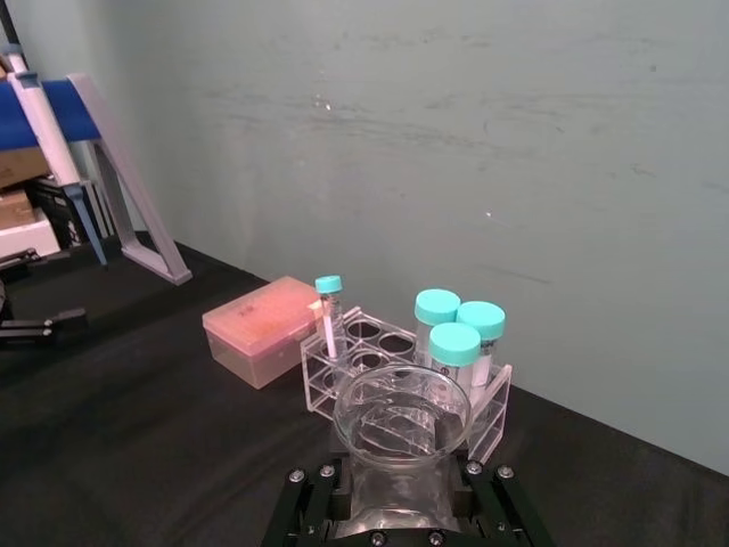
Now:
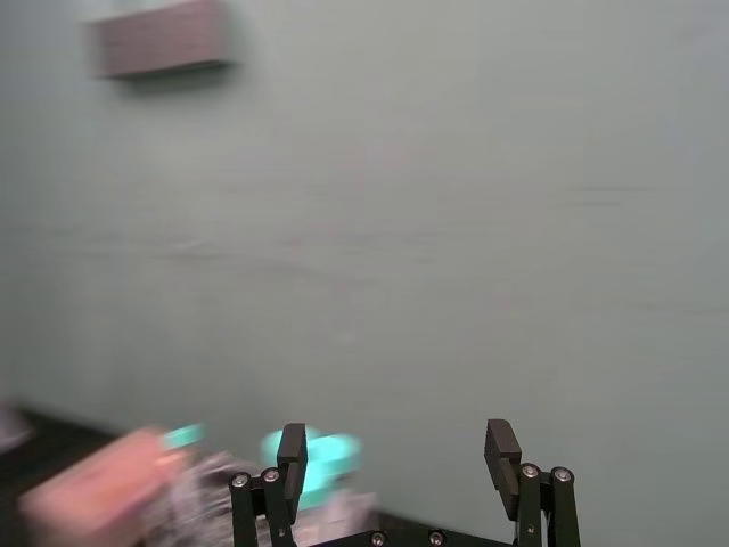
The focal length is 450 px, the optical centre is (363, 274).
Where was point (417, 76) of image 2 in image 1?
out of view
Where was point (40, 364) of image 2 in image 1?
[200, 219]
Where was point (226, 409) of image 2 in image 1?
[360, 272]
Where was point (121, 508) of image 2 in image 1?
[278, 339]
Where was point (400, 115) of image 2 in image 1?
out of view
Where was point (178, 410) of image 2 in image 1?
[316, 269]
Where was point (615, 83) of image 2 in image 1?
out of view
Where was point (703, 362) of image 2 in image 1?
out of view
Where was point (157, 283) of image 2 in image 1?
[299, 143]
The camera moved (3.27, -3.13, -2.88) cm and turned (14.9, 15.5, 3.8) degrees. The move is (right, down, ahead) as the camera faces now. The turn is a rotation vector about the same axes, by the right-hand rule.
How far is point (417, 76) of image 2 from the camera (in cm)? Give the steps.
In image 1: out of view, so can't triangulate
Depth by eye ~ 61.2 cm
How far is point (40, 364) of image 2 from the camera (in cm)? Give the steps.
In image 1: (200, 219)
Lens distortion: small
Without the rotation = (200, 219) rotated by (-14.9, -15.5, -3.8) degrees = (41, 355)
Parallax in y = 355 - 364 = -9 px, too small to triangulate
Depth by eye ~ 118.0 cm
